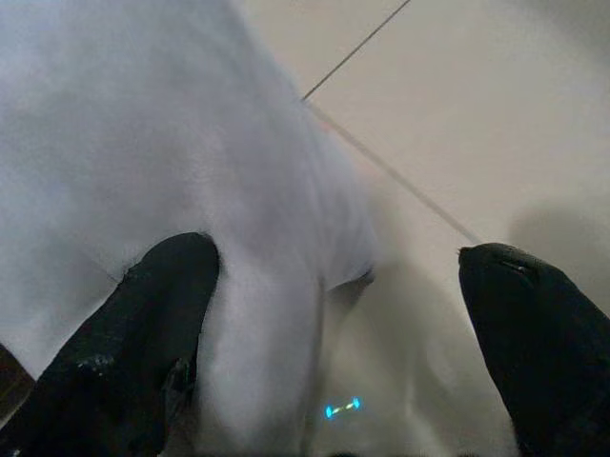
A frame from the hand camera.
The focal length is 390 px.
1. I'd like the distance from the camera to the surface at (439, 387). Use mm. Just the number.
448
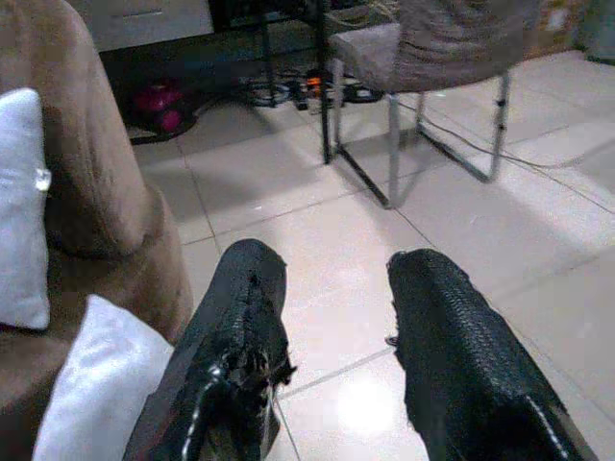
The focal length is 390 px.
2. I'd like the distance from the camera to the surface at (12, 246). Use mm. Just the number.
463
